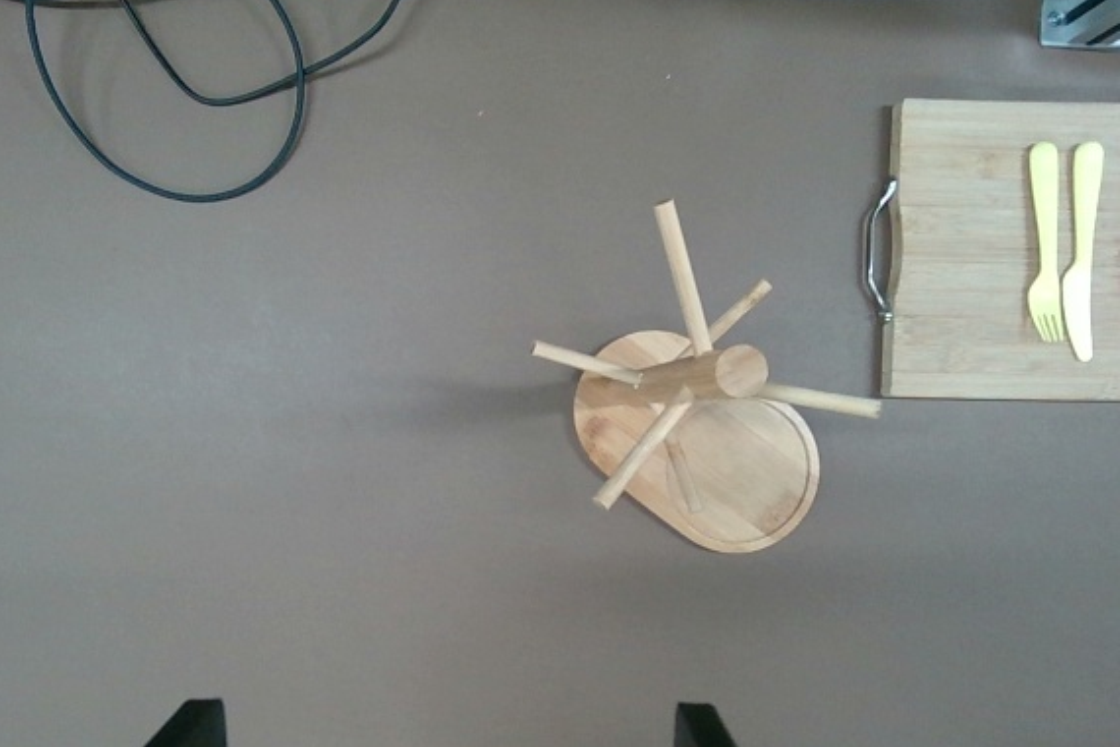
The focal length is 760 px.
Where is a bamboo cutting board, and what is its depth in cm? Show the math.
Pixel: (959, 337)
Edge pixels: (1000, 398), (1005, 103)
Apparent span = sqrt((1005 - 1000)^2 + (398 - 103)^2) = 295 px
True span ≈ 23.7 cm
Distance from the camera = focal length * true span / apparent span = 760 * 23.7 / 295 = 61.1 cm
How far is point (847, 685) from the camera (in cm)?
64.8
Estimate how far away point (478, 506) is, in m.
0.63
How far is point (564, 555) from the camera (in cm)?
63.7
